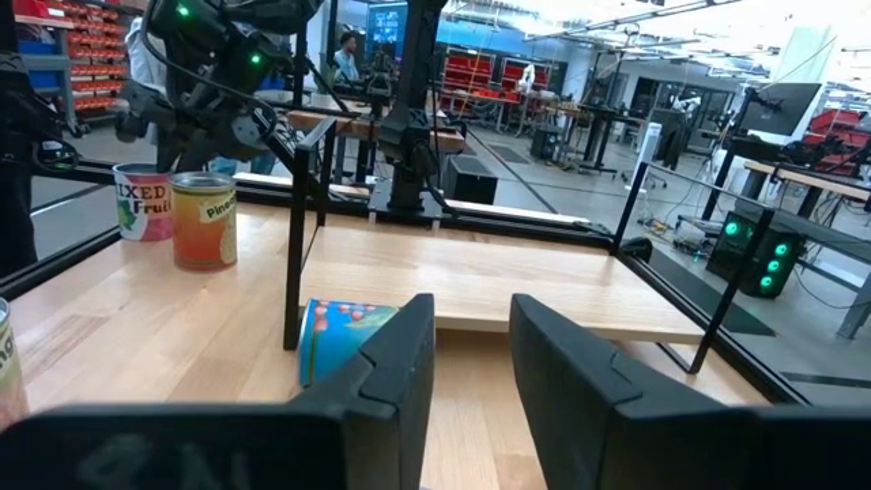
The forward offset of the can seen at (204,189) from the gripper's fingertips along the gripper's pointing direction is 353 millimetres.
